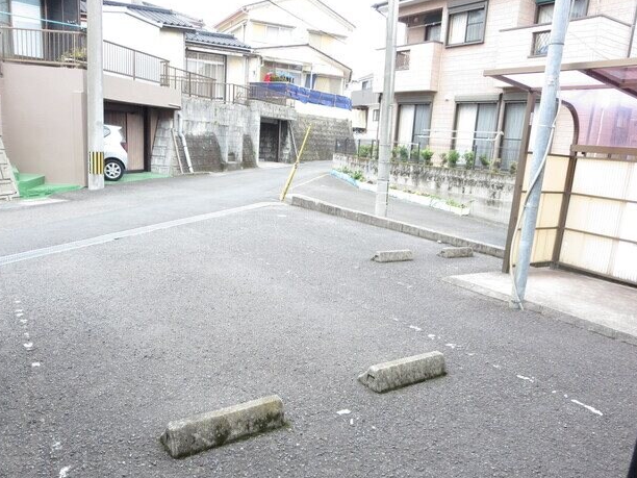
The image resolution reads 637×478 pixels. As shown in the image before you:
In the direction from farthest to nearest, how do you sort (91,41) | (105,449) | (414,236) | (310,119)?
(310,119)
(91,41)
(414,236)
(105,449)

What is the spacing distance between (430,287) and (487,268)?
1850 mm

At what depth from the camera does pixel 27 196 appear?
1307cm

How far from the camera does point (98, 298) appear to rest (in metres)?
5.60

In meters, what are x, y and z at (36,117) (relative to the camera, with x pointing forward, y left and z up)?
(14.47, 8.09, 3.49)

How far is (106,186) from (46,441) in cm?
1364

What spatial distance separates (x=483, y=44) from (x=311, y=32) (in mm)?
26309

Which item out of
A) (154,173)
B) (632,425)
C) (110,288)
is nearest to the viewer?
(632,425)

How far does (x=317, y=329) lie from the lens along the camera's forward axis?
5146 millimetres

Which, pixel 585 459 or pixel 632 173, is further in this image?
pixel 632 173

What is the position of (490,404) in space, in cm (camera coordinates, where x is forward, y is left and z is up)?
(384, -133, -128)

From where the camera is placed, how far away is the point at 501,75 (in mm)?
7435

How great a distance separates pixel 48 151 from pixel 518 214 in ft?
43.1

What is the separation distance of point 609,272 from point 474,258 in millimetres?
2160

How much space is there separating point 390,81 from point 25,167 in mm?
10868

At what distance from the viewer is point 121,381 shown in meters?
3.78

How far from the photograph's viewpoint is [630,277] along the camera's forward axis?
747 centimetres

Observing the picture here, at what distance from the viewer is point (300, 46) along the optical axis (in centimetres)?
3727

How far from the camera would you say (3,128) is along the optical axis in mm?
14512

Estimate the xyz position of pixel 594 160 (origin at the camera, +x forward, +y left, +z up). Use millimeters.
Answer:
(7791, -4278, 1206)

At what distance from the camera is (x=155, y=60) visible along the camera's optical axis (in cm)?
1927

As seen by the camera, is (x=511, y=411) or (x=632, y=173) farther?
(x=632, y=173)

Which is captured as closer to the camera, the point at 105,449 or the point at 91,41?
the point at 105,449
